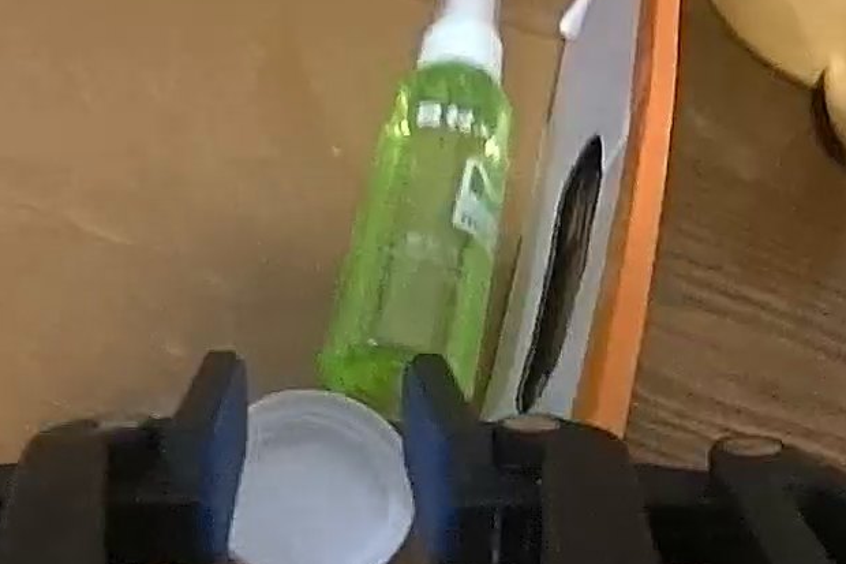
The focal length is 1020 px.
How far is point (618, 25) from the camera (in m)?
0.23
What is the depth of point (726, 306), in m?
0.25
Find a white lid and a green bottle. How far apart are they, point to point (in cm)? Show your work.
White lid: pixel (326, 504), depth ≈ 18.7 cm
Green bottle: pixel (426, 234), depth ≈ 21.9 cm
Difference across the image ≈ 5.4 cm
Depth difference = 21.9 - 18.7 = 3.2 cm
Total distance = sqrt(difference across the image^2 + depth difference^2) = sqrt(5.4^2 + 3.2^2) = 6.3 cm
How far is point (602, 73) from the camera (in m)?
0.23
